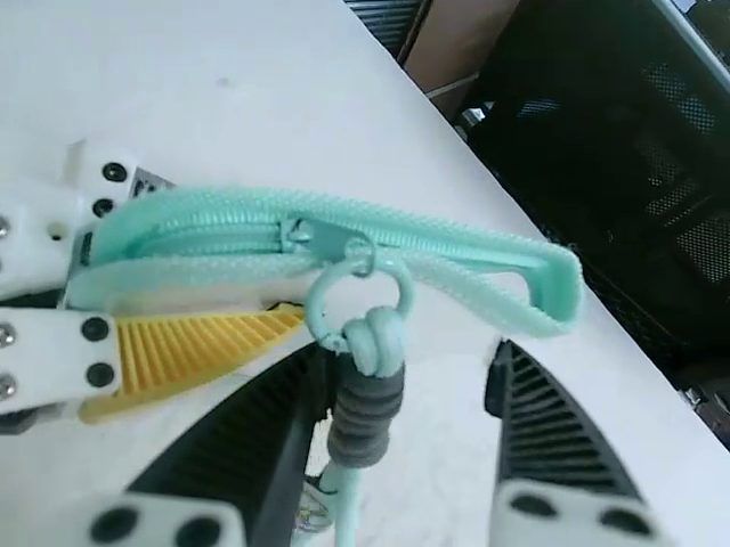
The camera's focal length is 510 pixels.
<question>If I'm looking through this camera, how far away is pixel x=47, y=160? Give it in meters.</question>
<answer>~0.306 m</answer>
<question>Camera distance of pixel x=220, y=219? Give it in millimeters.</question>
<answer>~111 mm</answer>
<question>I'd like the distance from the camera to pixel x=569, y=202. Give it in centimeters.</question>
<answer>~58.6 cm</answer>
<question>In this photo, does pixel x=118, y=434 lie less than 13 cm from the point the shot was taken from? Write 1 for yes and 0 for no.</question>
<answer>0</answer>
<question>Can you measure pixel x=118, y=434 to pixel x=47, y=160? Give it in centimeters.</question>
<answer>~17.1 cm</answer>
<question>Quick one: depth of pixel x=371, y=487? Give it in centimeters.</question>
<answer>~29.5 cm</answer>
